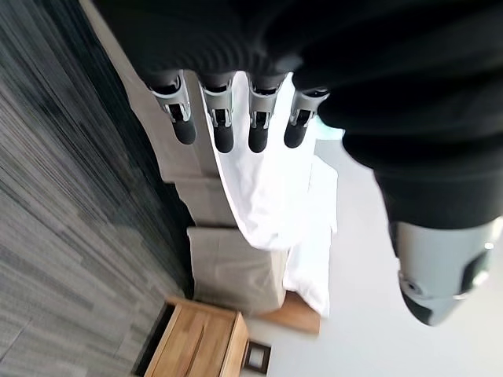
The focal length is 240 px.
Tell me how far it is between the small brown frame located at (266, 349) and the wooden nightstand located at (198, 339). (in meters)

approximately 0.396 metres

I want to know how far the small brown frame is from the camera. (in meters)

approximately 1.301 metres

